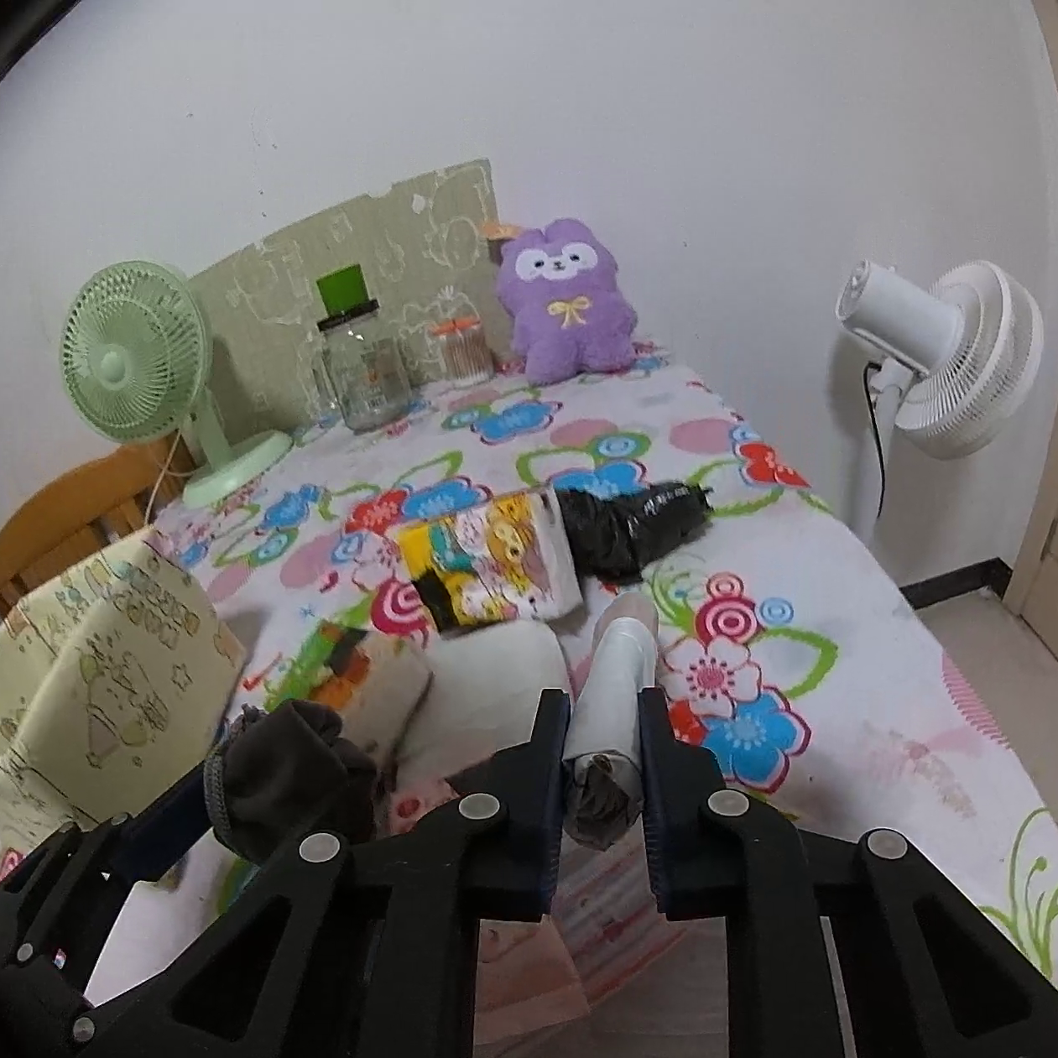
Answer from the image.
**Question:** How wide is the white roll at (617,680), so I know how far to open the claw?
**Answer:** 15 mm.

